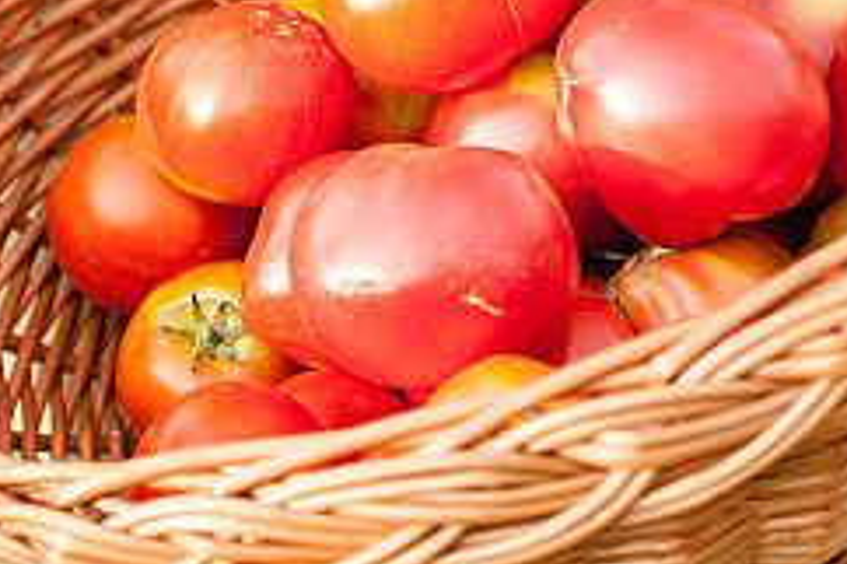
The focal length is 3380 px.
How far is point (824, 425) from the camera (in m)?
0.79
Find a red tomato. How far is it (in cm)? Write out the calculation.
Pixel: (432, 264)
Opposite edges: (292, 274), (579, 253)
Size in the image = sqrt((579 - 292)^2 + (274 - 253)^2) = 288 px
Actual size: about 7.7 cm
Depth = focal length * actual size / size in the image = 3380 * 7.7 / 288 = 90.4 cm
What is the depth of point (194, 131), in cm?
97.5
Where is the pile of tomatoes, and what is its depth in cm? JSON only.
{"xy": [502, 145], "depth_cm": 99.5}
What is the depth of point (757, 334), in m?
0.80
